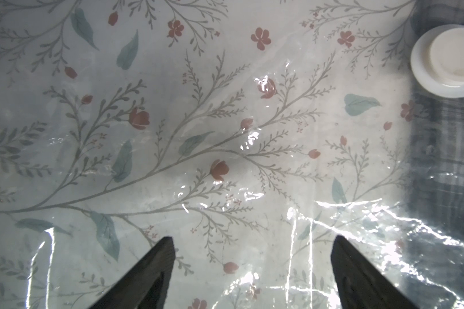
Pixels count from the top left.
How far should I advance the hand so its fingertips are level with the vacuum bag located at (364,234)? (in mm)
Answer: Around 48mm forward.
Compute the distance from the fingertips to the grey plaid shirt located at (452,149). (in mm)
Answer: 176mm from the fingertips.
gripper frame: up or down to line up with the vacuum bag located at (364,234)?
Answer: It's down in the gripper's frame.
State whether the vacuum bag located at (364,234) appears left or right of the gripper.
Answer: Right, that's it.
